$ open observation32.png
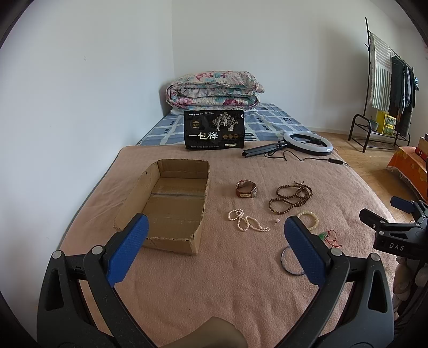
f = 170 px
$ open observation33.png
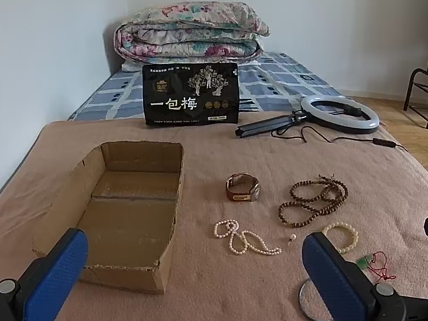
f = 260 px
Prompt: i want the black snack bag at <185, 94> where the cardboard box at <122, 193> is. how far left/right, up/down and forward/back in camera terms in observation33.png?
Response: 10.4 cm left, 21.6 cm down and 18.8 cm back

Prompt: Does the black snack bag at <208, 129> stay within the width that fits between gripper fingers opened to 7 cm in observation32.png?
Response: Nope

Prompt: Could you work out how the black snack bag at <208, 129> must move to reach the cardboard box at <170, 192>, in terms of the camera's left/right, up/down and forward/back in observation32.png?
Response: 9.8 cm left, 21.4 cm down and 19.1 cm back

